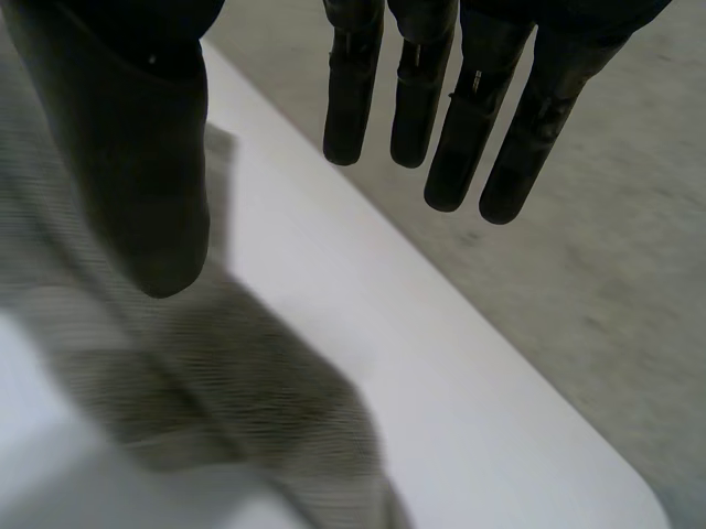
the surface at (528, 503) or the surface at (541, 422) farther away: The surface at (541, 422).
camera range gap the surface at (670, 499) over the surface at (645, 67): 8.1 centimetres.
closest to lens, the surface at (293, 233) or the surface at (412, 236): The surface at (293, 233).
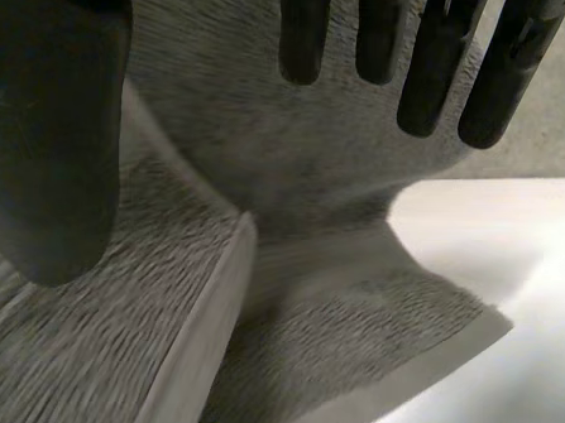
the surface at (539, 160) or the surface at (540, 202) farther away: The surface at (539, 160).
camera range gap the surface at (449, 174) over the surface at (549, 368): 39.6 centimetres.
